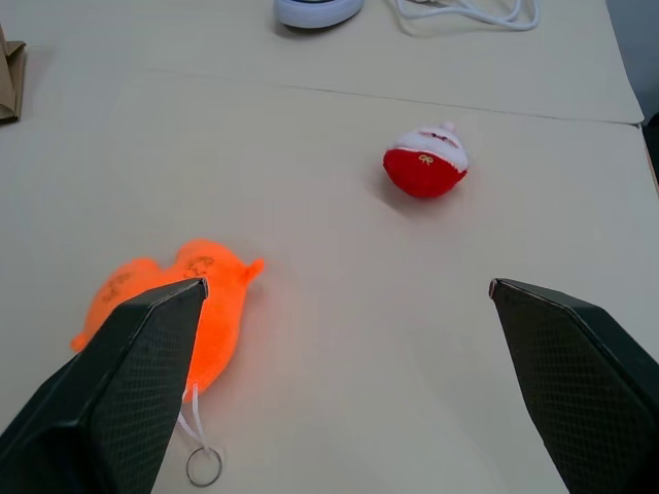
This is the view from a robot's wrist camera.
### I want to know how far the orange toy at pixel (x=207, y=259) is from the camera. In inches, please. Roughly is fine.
9

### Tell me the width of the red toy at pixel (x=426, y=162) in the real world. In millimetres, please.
52

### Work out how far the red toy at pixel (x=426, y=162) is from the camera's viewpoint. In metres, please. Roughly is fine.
0.26

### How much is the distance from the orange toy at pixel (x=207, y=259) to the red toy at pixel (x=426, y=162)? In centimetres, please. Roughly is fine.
15

